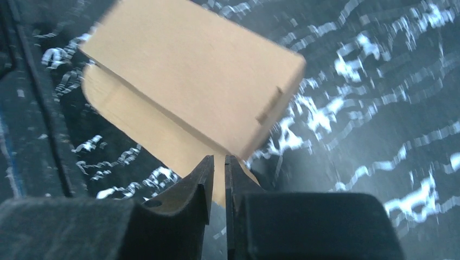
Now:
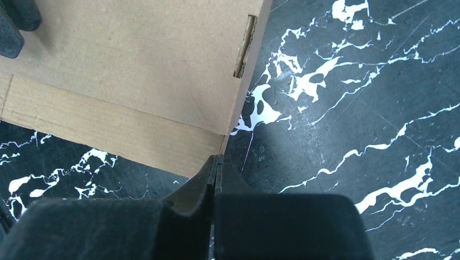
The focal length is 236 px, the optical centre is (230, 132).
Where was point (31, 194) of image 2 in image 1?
hidden
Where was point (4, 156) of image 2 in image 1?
[98, 172]
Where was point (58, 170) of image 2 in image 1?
[133, 183]
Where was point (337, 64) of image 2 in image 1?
[342, 102]
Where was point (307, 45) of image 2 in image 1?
[319, 90]
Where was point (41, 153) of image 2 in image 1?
[124, 170]
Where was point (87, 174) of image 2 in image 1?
[154, 187]
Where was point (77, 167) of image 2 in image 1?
[147, 181]
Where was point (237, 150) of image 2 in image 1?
[270, 169]
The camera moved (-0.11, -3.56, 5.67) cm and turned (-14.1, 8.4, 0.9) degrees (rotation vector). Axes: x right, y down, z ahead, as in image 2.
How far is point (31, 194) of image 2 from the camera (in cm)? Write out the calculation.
Same point in image 1: hidden, so can't triangulate
Estimated depth ≈ 20.4 cm
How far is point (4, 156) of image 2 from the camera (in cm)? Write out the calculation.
Same point in image 1: (98, 172)
Lens distortion: small
Without the rotation = (98, 172) rotated by (14.1, -8.4, -0.9) degrees = (51, 117)
Disparity in x = 51 − 4 = 47 px
Pixels from centre = 51 − 230 = -179 px
Depth = (focal length × move right − pixels from centre × move ahead) / disparity = (236 × (-0.11) − (-179) × 5.67) / 47 = (-25.96 − (-1014.93)) / 47 = 988.97 / 47 = 21.0 cm
